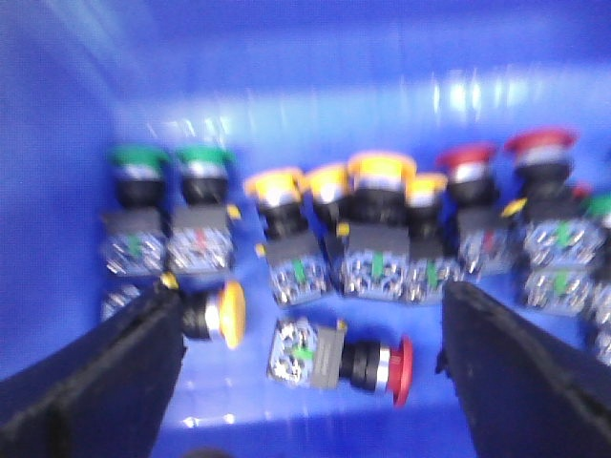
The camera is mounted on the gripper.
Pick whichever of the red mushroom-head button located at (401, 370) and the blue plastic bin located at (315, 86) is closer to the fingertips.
The red mushroom-head button
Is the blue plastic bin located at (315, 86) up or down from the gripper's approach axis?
Up
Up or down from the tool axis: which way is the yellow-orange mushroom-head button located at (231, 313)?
Down
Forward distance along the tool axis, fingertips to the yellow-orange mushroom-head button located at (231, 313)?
128 mm
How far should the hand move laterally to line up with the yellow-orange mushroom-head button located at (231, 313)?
Left: 39 mm
